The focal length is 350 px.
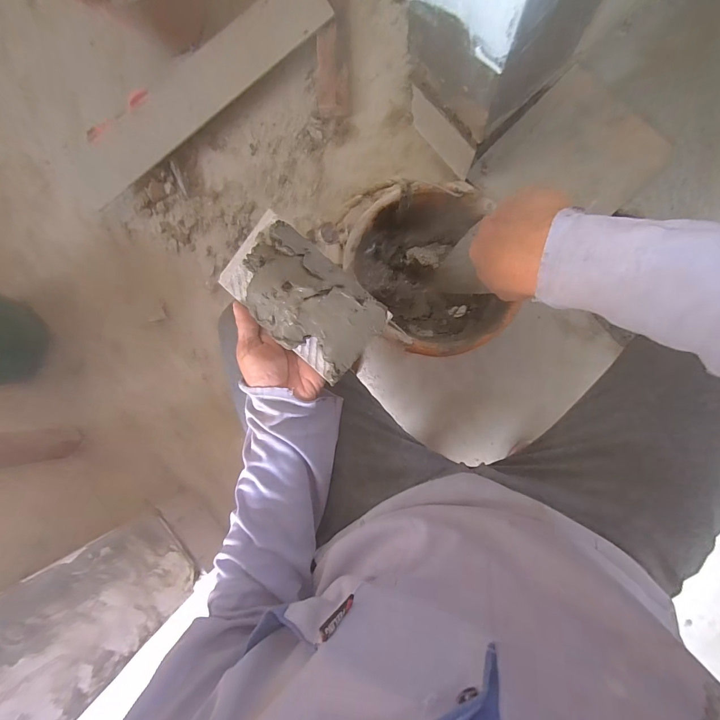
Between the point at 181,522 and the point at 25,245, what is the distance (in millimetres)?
712

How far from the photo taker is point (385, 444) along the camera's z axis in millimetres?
417

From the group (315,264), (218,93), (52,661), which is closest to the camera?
(315,264)

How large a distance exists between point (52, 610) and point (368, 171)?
808mm

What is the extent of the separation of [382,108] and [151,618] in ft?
3.070

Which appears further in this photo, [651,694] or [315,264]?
[315,264]

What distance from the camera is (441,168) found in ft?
2.213

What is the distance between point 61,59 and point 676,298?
1270 millimetres

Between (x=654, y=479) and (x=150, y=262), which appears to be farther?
(x=150, y=262)

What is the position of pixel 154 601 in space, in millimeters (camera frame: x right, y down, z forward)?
(-286, 337, 487)

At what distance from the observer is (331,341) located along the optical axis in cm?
33.6

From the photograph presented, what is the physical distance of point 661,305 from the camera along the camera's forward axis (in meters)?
0.190

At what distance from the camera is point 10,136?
2.703 ft

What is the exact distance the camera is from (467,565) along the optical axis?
253 mm

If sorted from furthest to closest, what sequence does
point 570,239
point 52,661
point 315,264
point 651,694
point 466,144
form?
point 466,144, point 52,661, point 315,264, point 570,239, point 651,694

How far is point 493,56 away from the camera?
1.335 ft

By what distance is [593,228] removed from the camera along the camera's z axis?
0.213 meters

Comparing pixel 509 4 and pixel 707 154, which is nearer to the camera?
pixel 509 4

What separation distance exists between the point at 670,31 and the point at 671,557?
876mm

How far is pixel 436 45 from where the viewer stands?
1.537 ft

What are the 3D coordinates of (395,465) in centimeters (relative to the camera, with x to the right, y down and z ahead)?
(4.1, 12.3, 40.7)

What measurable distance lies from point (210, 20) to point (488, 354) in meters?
0.903

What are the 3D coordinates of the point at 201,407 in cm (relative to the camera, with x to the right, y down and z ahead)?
(-32.8, 9.9, 72.3)
